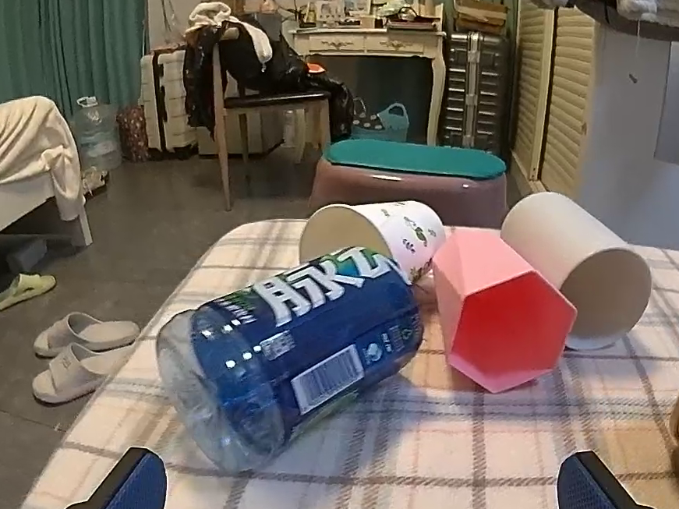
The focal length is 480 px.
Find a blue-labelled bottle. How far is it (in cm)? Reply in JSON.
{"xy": [293, 346], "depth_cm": 18.0}
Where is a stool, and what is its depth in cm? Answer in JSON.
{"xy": [409, 173], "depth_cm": 72.4}
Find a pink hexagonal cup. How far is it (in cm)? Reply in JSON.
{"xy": [502, 321], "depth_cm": 22.3}
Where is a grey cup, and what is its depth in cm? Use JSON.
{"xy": [588, 268], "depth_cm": 24.1}
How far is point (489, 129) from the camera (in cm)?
214.8
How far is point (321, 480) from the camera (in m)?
0.196
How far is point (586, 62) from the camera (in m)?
1.120
